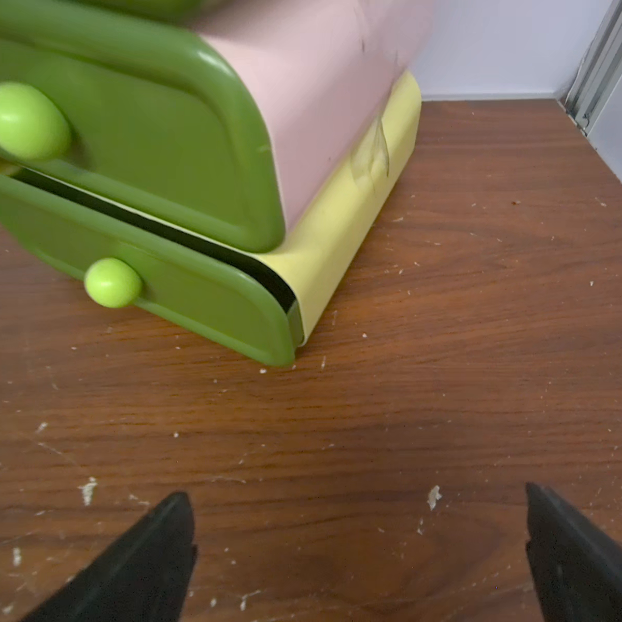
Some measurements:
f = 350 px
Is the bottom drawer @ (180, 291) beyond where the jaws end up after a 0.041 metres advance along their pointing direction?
yep
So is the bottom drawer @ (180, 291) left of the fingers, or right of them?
left
